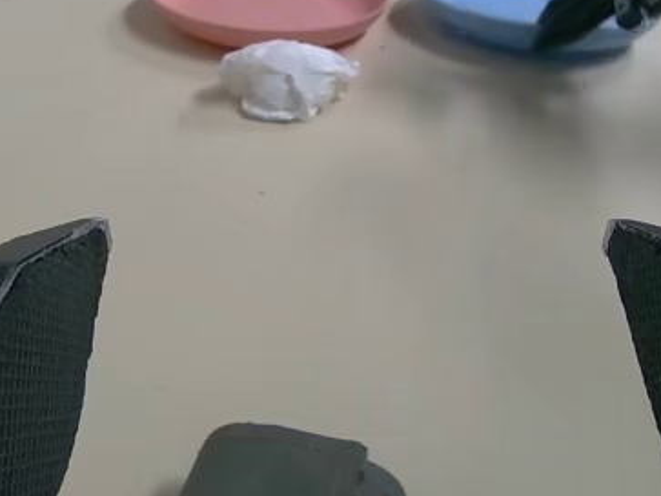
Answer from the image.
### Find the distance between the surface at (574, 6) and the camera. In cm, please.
Close to 45.9cm.

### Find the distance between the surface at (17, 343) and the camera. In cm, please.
Close to 7.2cm.

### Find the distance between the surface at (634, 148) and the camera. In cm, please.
Close to 42.6cm.

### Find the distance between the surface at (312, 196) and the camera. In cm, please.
Close to 36.4cm.

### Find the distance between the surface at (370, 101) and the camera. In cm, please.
Close to 45.2cm.

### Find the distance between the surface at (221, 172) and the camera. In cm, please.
Close to 37.6cm.

